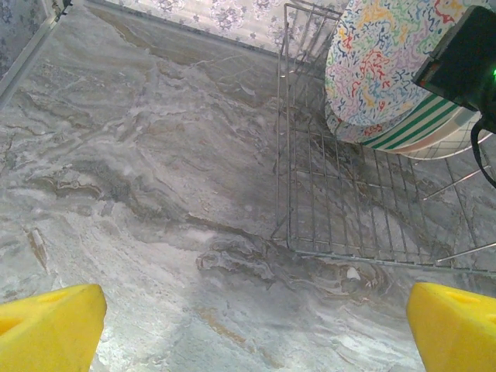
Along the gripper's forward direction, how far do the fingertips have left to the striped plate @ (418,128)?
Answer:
About 371 millimetres.
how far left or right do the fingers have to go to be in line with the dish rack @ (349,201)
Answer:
Right: 155 millimetres.
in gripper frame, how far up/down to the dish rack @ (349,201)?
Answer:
Down: 167 millimetres.
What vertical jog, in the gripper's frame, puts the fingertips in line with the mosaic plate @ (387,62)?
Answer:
Up: 47 millimetres.
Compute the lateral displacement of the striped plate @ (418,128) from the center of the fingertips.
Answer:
Right: 240 millimetres.
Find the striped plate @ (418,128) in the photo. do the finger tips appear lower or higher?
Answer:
Lower.
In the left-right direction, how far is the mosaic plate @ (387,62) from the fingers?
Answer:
Right: 180 millimetres.
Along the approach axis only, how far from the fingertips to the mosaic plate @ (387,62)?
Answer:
About 377 millimetres.
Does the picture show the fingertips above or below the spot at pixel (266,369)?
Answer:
Above.
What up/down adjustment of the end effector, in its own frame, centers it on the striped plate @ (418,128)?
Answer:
Down: 42 millimetres.
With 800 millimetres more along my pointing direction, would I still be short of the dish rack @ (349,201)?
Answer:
No.
